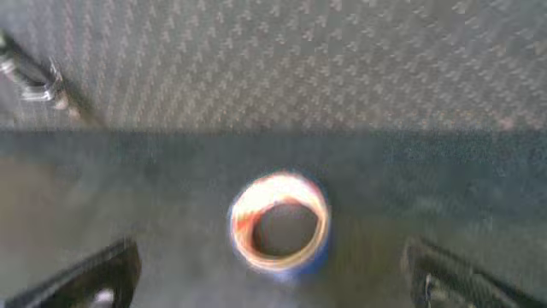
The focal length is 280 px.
Give me the depth of the spot at column 56, row 267.
33.5 cm.
Compared with the spot at column 523, row 118, is the spot at column 114, row 294 closer to the camera? Reply YES or NO.
YES.
camera to the spot at column 316, row 130 distance pls
34.8 cm.
What's the range from the camera to the spot at column 152, row 120?
39.9 cm.
Which sits in front relative to the camera, the spot at column 125, row 219 or the spot at column 106, row 132?
The spot at column 125, row 219.
How far is the spot at column 106, row 132 away from the spot at column 125, row 219?
17.0 cm.
